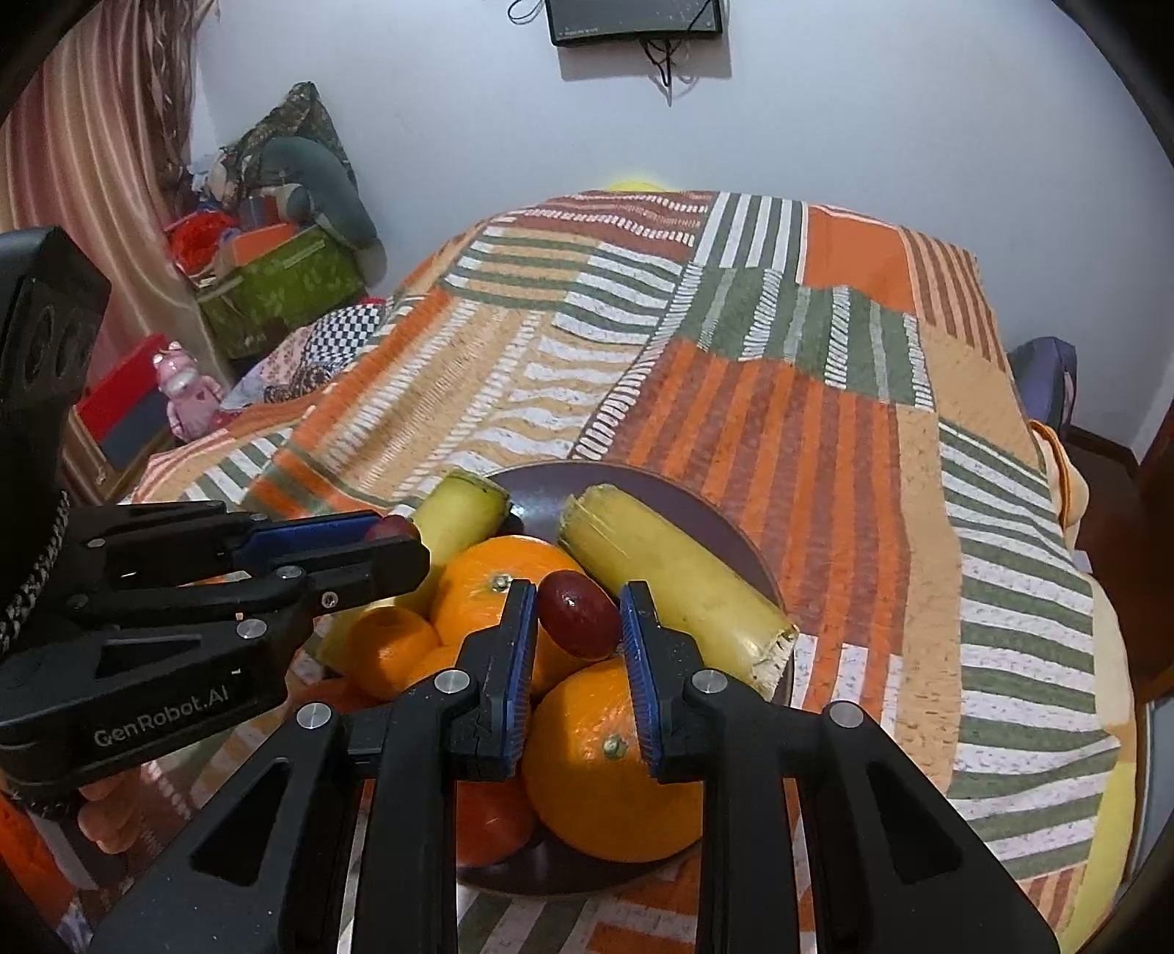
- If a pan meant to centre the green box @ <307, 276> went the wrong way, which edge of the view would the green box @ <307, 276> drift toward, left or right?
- left
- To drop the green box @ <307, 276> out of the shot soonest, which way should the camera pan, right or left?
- right
